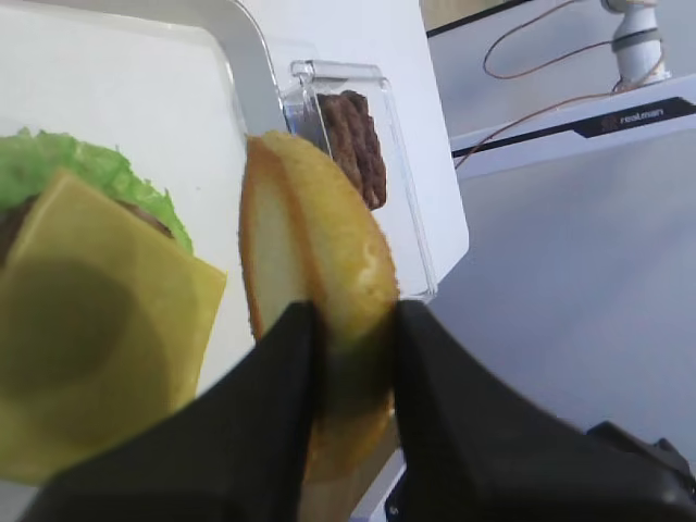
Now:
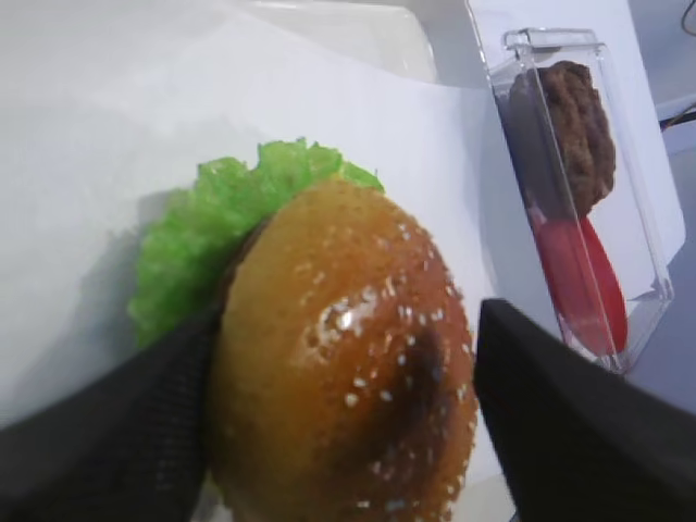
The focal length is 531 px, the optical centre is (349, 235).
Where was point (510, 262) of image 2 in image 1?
hidden
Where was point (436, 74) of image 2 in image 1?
[232, 91]
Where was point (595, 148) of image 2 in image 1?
[364, 165]
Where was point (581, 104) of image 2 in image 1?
[353, 128]
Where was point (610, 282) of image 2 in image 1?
hidden
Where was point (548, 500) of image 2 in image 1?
on the gripper
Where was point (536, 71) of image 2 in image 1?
[316, 96]
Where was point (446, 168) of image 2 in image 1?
[241, 174]
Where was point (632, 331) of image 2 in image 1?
hidden
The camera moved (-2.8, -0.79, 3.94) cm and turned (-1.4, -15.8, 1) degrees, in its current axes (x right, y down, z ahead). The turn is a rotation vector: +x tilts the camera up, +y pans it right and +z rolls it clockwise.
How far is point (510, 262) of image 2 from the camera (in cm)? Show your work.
Match in image 1: hidden, so can't triangulate
Depth ≈ 29.9 cm
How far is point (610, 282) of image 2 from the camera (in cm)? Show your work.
Match in image 1: hidden, so can't triangulate
Depth ≈ 29.4 cm
